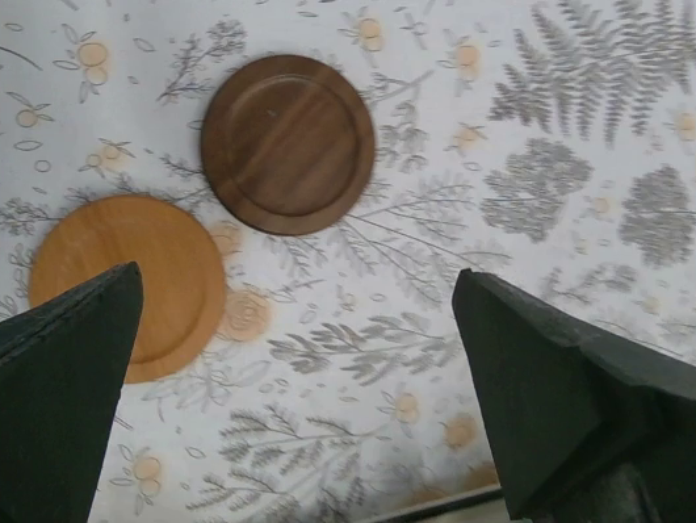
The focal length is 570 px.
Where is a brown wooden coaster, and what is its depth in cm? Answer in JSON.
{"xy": [288, 138], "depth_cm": 28.3}
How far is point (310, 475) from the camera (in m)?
0.299
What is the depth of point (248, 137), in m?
0.278
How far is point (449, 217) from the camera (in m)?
0.312
